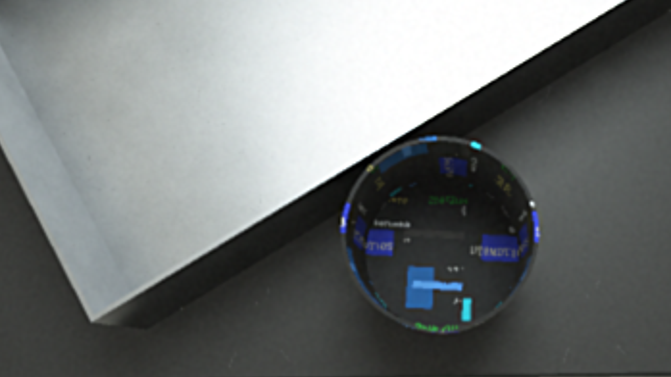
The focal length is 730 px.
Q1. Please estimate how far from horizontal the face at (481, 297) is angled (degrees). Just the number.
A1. 0

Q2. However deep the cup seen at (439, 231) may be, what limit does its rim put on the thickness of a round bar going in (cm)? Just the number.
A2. 7.2

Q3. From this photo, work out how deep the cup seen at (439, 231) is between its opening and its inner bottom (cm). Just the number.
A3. 5.1

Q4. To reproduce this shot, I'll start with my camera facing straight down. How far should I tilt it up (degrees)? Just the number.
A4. 17

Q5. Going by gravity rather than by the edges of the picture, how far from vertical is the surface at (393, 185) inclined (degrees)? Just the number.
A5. 4

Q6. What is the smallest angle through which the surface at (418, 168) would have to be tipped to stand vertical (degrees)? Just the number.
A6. 2

